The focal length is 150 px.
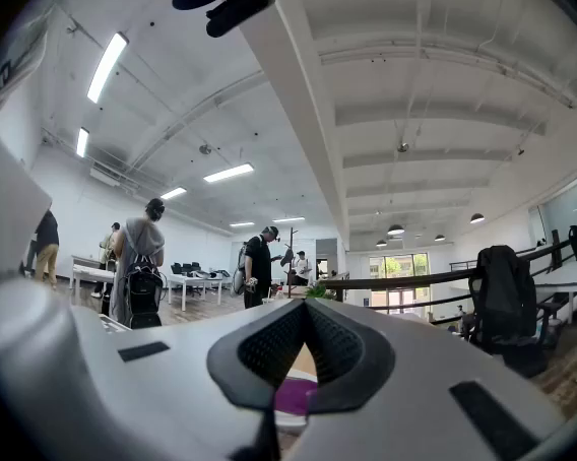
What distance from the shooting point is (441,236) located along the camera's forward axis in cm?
502.0

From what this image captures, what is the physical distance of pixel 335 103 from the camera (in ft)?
6.459

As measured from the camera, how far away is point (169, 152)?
312.9 cm

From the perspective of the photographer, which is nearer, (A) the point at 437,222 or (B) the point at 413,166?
(B) the point at 413,166

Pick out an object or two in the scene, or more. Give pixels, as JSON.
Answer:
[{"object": "eggplant", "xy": [296, 397]}]

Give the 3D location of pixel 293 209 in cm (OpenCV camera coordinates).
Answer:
(18.6, -86.8, 633.6)

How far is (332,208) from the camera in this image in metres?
2.470

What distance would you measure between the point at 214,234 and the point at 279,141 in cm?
541.4

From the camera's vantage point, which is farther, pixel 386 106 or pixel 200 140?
pixel 200 140

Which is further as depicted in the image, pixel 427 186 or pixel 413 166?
pixel 427 186

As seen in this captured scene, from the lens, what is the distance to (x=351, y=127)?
2426 mm

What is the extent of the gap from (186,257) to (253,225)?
3061 mm

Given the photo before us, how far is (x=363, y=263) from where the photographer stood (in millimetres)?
6404

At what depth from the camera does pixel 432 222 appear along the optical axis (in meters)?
5.455

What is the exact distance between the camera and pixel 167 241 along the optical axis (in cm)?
489.0

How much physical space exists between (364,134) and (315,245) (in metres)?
4.414

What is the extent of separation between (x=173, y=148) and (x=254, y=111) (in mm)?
2350

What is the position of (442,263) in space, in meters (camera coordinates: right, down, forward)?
(6.937, 1.620, 4.985)
